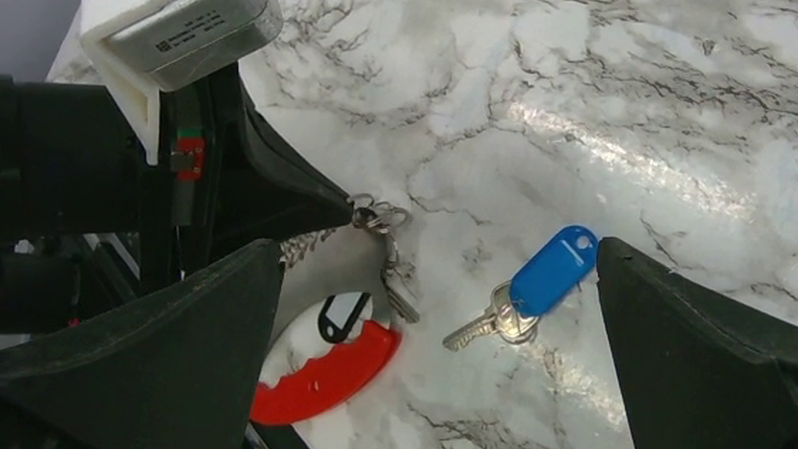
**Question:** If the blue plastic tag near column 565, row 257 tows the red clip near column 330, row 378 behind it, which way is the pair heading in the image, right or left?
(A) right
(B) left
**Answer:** (A)

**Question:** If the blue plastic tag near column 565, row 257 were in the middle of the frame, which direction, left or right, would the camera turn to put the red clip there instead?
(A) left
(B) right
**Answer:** (A)

